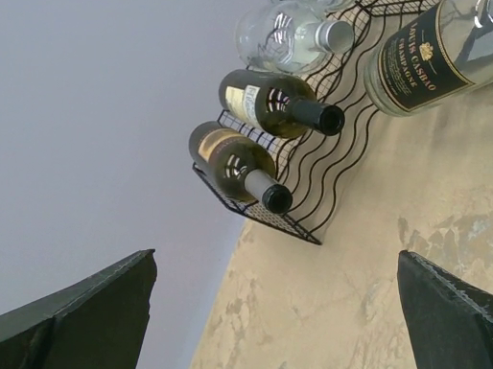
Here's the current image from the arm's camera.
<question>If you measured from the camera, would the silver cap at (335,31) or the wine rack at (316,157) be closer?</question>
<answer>The silver cap</answer>
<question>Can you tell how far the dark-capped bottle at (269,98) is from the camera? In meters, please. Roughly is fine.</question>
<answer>0.47 m</answer>
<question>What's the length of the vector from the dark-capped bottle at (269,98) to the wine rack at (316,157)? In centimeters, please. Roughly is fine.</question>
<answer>21 cm</answer>
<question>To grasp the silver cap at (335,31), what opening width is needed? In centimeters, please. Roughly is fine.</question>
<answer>4 cm</answer>
